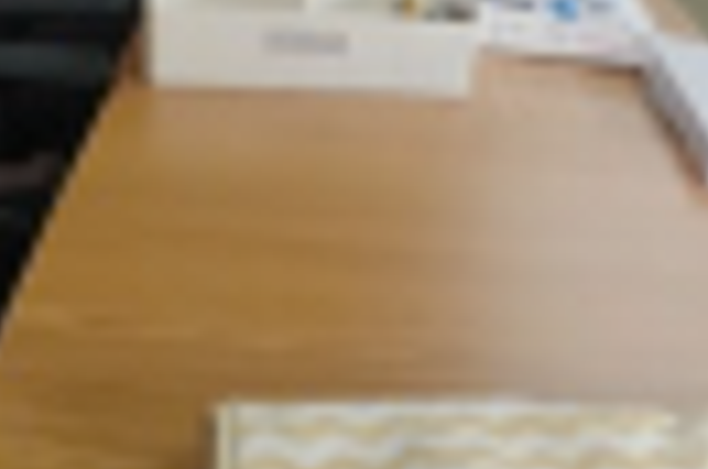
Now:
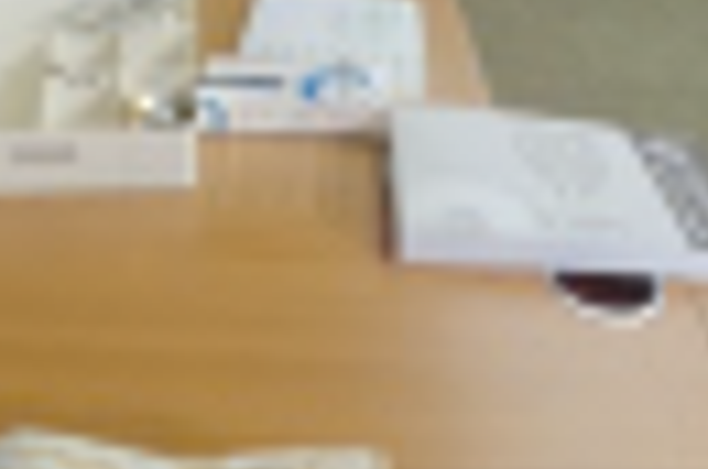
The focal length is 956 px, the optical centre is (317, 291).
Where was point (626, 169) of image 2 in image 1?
out of view
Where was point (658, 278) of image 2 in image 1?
out of view
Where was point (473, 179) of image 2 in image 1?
out of view
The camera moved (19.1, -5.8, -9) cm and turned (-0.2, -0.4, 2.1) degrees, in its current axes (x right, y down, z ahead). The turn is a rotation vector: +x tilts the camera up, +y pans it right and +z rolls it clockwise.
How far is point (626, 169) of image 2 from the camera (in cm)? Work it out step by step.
Same point in image 1: out of view, so can't triangulate
Depth ≈ 73.9 cm
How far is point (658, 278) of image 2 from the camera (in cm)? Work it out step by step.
Same point in image 1: out of view, so can't triangulate
Depth ≈ 65.6 cm
